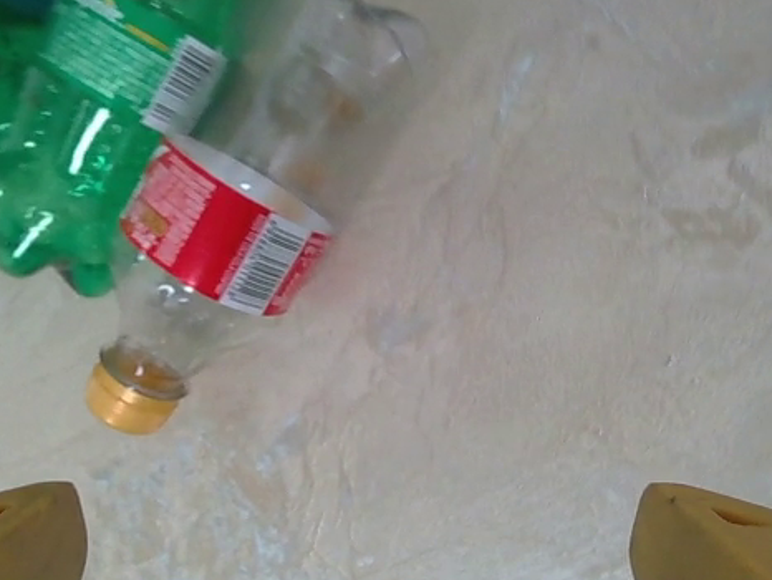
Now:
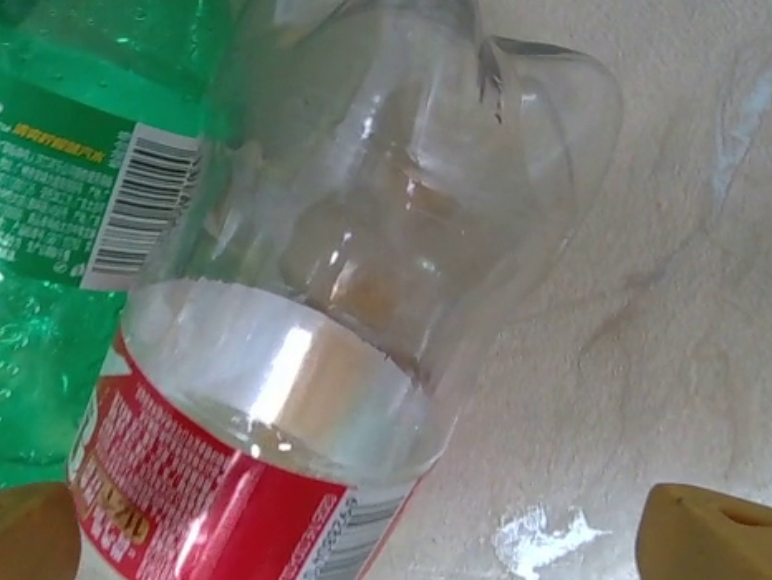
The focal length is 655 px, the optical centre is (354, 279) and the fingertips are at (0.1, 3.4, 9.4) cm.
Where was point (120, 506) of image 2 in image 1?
[152, 218]
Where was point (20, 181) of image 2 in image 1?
[123, 55]
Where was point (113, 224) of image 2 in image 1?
[166, 90]
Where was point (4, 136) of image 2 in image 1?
[120, 30]
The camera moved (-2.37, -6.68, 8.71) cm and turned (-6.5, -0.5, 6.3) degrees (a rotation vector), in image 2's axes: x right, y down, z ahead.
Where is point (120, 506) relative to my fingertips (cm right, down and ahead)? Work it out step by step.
Match in image 1: (152, 218)
Lens distortion: small
Without the rotation = (152, 218) rotated by (6.5, 0.5, -6.3) degrees = (146, 165)
Disparity in y = 165 − 506 = -341 px
Pixels from centre = 165 − 279 = -114 px
Depth = (focal length × move down − pixels from centre × move ahead) / disparity = (655 × (-6.68) − (-114) × 8.71) / (-341) = (-4375.4 − (-992.94)) / (-341) = -3382.46 / (-341) = 9.9 cm
Right of the camera = (x − centre x) × depth / focal length = (120 − 354) × 9.9 / 655 = -3.5 cm
Down from the camera = (y − centre y) × depth / focal length = (506 − 279) × 9.9 / 655 = 3.4 cm
From the fingertips = (right, down, depth) − fingertips = (-3.5, 3.4, 9.9) − (0.1, 3.4, 9.4) = (-3.6, 0.0, 0.5) cm
Between the fingers? maybe
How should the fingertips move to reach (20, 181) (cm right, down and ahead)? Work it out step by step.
Match in image 1: (123, 55)
Lens distortion: small
Without the rotation = (123, 55) rotated by (6.5, 0.5, -6.3) degrees = (91, -3)
Disparity in y = -3 − 181 = -184 px
Pixels from centre = -3 − 279 = -282 px
Depth = (focal length × move down − pixels from centre × move ahead) / disparity = (655 × (-6.68) − (-282) × 8.71) / (-184) = (-4375.4 − (-2456.22)) / (-184) = -1919.18 / (-184) = 10.4 cm
Right of the camera = (x − centre x) × depth / focal length = (20 − 354) × 10.4 / 655 = -5.3 cm
Down from the camera = (y − centre y) × depth / focal length = (181 − 279) × 10.4 / 655 = -1.6 cm
From the fingertips = (right, down, depth) − fingertips = (-5.3, -1.6, 10.4) − (0.1, 3.4, 9.4) = (-5.4, -5.0, 1.0) cm
Between the fingers? no
